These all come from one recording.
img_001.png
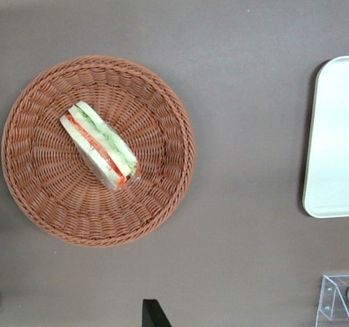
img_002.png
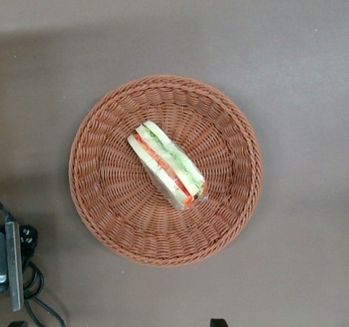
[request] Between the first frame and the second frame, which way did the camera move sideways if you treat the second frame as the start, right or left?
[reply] right
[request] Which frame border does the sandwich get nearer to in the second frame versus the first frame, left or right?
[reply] right
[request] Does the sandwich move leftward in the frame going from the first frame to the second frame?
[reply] no
